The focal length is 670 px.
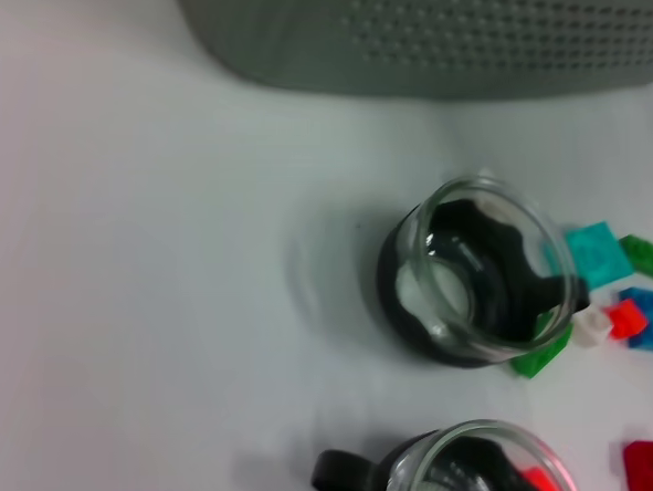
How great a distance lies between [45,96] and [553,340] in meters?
0.223

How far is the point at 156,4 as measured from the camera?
12.14 inches

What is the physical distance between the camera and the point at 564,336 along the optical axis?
1.022 ft

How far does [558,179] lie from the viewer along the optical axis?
0.372 meters

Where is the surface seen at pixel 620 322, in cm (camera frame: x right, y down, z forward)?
(14.3, 3.8, 33.5)

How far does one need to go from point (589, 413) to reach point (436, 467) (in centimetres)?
11.3

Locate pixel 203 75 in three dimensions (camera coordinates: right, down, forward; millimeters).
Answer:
(-55, -76, 303)

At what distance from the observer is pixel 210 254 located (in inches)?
10.64

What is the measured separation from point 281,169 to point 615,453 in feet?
0.663

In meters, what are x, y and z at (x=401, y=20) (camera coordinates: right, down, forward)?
(0.031, -0.092, 0.280)

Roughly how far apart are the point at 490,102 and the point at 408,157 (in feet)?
0.238

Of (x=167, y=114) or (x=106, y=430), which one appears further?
(x=167, y=114)

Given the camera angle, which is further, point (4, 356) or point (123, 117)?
point (123, 117)

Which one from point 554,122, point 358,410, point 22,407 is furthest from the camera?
point 554,122

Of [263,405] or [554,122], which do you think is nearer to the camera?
[263,405]

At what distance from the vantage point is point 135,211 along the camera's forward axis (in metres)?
0.264

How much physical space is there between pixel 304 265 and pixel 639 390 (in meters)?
0.182

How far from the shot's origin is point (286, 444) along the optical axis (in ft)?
0.830

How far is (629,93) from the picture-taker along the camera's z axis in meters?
0.431

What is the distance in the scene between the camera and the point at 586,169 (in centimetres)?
38.4

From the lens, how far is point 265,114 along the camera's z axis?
30.9 cm

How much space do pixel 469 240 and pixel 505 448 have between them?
0.318ft

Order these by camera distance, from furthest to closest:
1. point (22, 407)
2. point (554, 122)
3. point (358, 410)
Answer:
point (554, 122) → point (358, 410) → point (22, 407)
